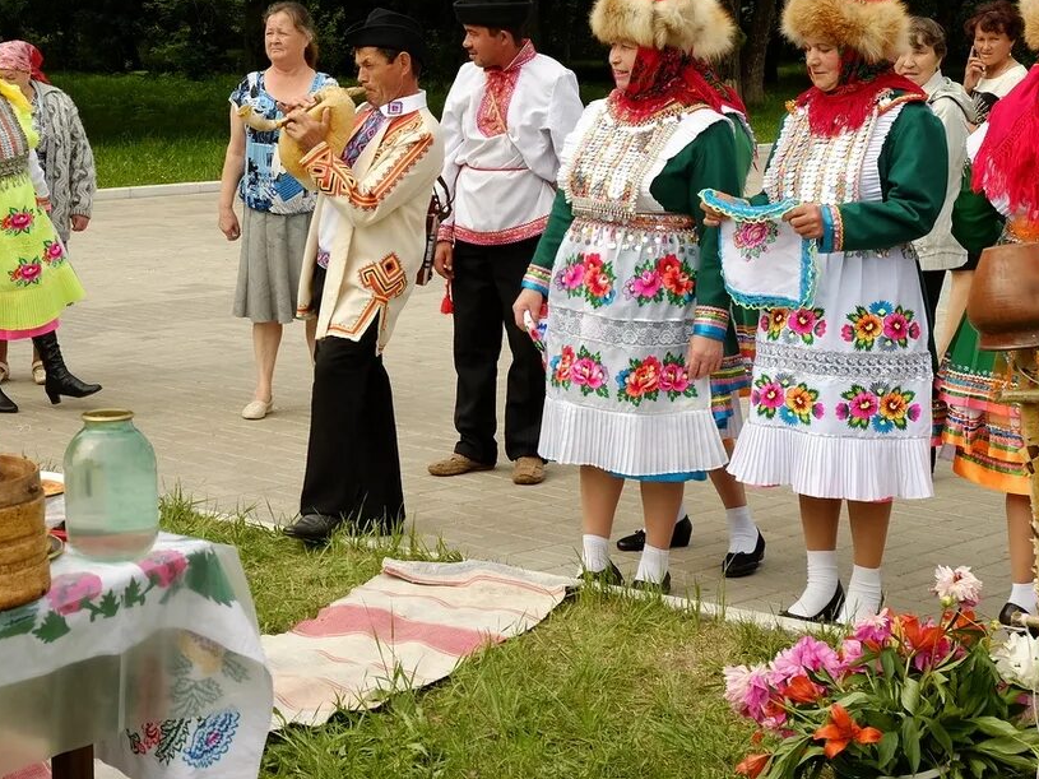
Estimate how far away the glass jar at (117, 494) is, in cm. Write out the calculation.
Edges: (111, 409), (115, 561)
True size ≈ 29.4 cm
Size in the image = sqrt((115 - 111)^2 + (561 - 409)^2) = 152 px
Focal length ≈ 1770 px
Depth = focal length * true size / size in the image = 1770 * 29.4 / 152 = 342.4 cm
